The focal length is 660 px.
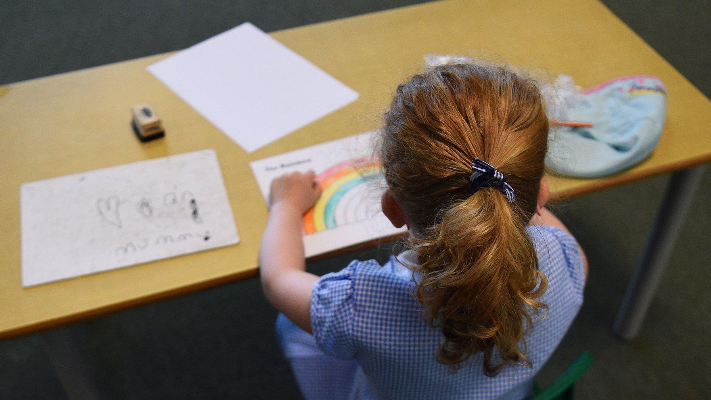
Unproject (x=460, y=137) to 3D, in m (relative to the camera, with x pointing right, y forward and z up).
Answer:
(0.11, 0.70, 0.07)

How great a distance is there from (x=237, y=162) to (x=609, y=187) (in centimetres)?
64

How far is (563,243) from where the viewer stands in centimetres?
93

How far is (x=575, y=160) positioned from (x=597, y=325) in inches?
30.8

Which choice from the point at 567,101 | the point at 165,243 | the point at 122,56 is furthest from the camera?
the point at 122,56

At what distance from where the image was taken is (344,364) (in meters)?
1.09

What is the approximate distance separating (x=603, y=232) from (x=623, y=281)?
6.8 inches

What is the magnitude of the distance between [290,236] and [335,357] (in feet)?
0.68

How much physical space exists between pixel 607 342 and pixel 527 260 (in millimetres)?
1135

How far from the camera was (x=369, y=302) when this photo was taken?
2.70 feet

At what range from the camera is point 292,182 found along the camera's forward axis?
1.07 meters

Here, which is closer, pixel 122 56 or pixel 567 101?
pixel 567 101

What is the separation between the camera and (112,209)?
1058 millimetres

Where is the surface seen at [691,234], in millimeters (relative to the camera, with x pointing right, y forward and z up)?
(1003, 1952, -103)

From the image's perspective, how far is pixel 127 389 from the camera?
161 centimetres

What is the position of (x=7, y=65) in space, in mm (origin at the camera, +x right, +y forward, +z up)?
(-1298, 2452, 500)

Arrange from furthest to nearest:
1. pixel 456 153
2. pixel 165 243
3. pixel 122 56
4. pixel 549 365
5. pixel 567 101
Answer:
pixel 122 56 > pixel 549 365 > pixel 567 101 > pixel 165 243 > pixel 456 153

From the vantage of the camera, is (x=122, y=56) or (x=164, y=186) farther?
(x=122, y=56)

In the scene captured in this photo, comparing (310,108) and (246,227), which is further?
(310,108)

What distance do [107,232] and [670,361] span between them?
1.39m

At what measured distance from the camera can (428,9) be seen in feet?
4.84

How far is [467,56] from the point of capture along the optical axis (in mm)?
1337

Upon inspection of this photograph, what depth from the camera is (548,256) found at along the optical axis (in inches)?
34.6
